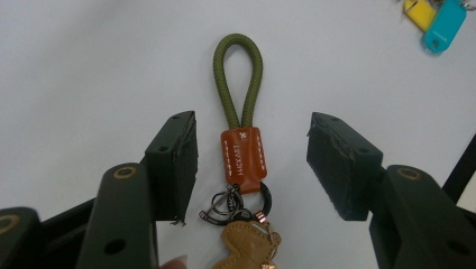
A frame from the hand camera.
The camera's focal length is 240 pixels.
Q1. width of the tan leather charm at (241, 146) (inches)?
A1. 0.9 inches

Q2. camera to the teal tag at (440, 35) distance pls
I need it in inches.
A2. 7.3 inches

Q3. Report the longest visible dimension of the tan leather charm at (241, 146). I need it in inches.
A3. 1.5 inches

Q4. What is the distance between the camera and the yellow tag at (422, 10) (inches)?
A4. 7.6 inches

